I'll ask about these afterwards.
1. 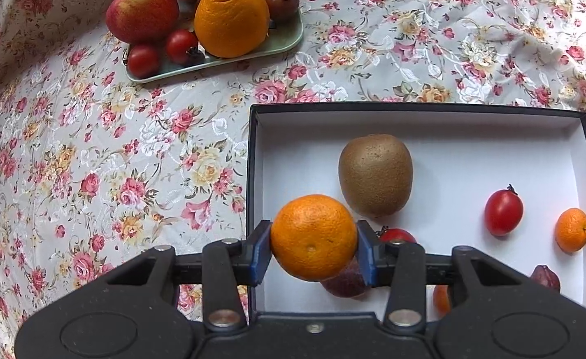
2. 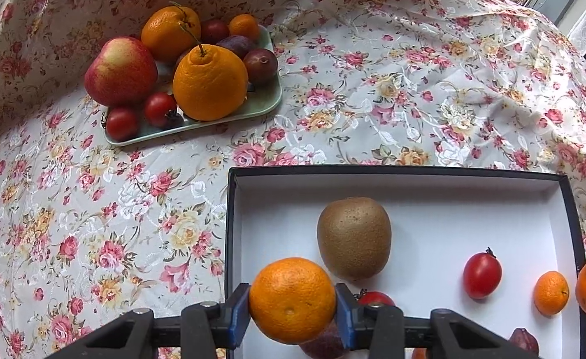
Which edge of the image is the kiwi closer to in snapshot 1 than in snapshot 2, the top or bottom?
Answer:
top
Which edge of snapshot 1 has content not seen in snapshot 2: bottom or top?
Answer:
bottom
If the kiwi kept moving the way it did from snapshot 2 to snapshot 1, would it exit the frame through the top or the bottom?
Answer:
the top
